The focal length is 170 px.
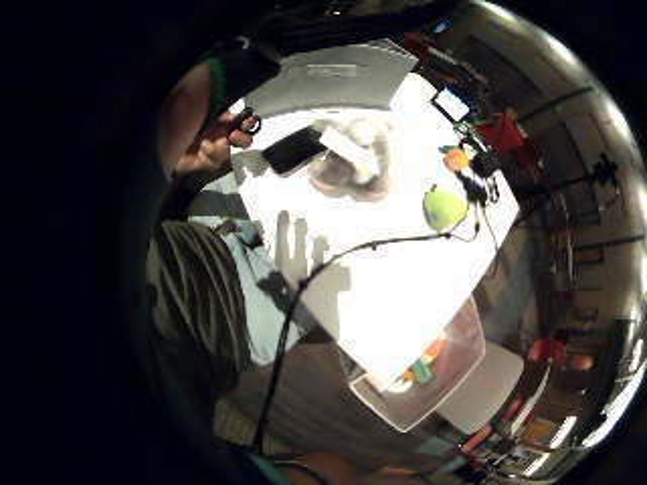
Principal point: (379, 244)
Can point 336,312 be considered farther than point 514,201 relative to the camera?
No

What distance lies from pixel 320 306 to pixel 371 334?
0.094 m

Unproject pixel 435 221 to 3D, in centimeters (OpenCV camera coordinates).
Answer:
(11.0, -4.5, 31.1)

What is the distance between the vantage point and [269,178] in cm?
21.7

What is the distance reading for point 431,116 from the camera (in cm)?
40.2

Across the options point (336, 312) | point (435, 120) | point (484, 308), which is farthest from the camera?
point (484, 308)

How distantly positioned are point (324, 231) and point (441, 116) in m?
0.545

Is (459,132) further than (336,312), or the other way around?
(459,132)

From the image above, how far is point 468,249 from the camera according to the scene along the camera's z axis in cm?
34.3

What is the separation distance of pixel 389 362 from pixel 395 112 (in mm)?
572

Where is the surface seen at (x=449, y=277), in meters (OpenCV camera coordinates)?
(0.141, 0.067, 0.309)

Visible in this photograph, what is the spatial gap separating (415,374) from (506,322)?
1.840m

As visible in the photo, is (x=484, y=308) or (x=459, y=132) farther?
(x=484, y=308)

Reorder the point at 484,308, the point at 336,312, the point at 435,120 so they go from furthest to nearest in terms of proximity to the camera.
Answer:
the point at 484,308
the point at 435,120
the point at 336,312

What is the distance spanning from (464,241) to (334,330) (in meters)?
0.314

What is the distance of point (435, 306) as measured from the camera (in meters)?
0.289

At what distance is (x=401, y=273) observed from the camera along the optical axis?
10.95 inches

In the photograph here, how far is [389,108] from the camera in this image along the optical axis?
0.324 metres

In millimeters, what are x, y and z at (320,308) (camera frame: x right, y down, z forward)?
(-88, 95, 226)

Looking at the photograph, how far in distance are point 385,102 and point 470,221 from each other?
13.99 inches

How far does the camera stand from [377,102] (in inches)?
11.43

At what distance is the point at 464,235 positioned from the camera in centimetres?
34.5

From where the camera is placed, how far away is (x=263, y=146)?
0.708 ft
